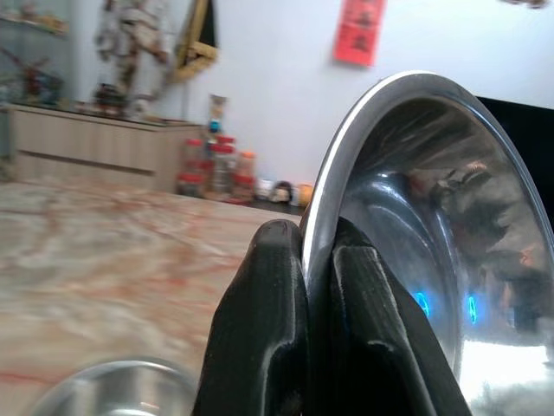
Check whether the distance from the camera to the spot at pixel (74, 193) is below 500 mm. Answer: No.
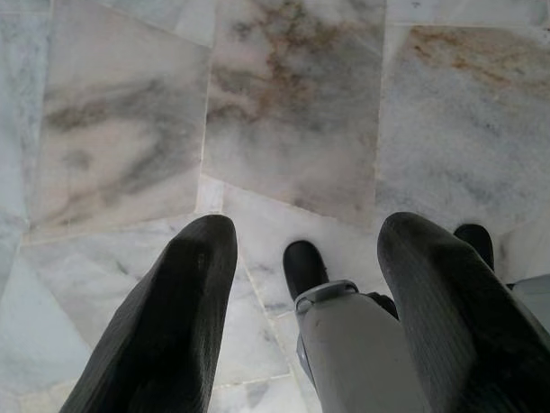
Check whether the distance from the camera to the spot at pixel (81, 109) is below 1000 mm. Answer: Yes.
